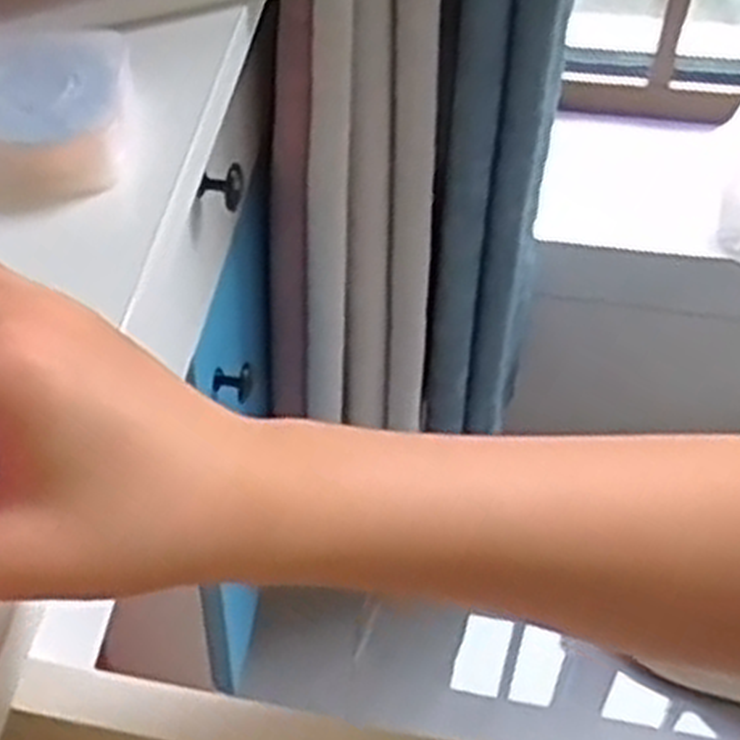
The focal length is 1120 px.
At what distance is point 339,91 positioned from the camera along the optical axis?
2.345 ft

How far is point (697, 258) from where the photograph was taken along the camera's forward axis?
1.035 meters

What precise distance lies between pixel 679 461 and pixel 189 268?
14.16 inches

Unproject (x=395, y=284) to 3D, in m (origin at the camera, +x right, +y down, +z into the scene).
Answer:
(0.019, -0.066, 0.872)

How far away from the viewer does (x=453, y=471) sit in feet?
1.057

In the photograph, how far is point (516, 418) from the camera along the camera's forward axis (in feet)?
3.854

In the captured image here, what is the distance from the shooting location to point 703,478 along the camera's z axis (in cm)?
34.7

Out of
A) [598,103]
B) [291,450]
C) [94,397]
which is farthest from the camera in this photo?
[598,103]

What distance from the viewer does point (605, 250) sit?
41.07 inches

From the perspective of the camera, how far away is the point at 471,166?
817 mm

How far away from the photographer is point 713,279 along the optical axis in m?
1.051

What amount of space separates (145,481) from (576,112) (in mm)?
964

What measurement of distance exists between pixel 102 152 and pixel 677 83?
83.6 cm

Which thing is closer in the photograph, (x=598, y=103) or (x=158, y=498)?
(x=158, y=498)

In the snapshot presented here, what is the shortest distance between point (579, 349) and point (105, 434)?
2.970 ft

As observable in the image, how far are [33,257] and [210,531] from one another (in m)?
0.203

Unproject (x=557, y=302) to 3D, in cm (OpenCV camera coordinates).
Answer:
(17.5, -6.6, 109.4)

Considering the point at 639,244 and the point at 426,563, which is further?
the point at 639,244

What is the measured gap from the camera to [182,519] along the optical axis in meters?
0.277

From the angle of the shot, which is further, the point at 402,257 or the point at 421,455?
the point at 402,257

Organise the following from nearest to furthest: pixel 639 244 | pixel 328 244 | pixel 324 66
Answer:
pixel 324 66 → pixel 328 244 → pixel 639 244

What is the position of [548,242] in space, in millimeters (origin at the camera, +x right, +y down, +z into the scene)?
(161, -117, 1041)

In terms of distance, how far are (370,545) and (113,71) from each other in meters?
0.259
